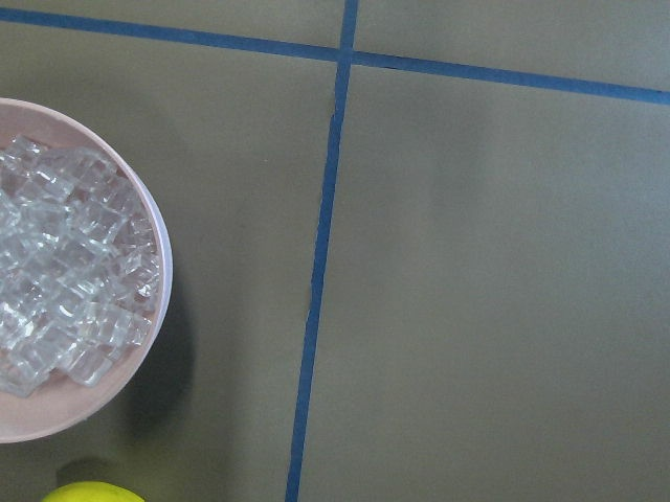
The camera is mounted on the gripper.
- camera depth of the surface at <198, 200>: 37.5 centimeters.
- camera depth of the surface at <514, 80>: 37.5 centimeters.
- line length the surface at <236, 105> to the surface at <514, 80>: 21.6 centimeters.
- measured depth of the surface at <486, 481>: 38.8 centimeters.
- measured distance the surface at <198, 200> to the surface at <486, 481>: 32.0 centimeters.
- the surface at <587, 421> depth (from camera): 38.8 centimeters.
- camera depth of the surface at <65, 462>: 38.1 centimeters.
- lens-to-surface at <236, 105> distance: 37.2 centimeters.
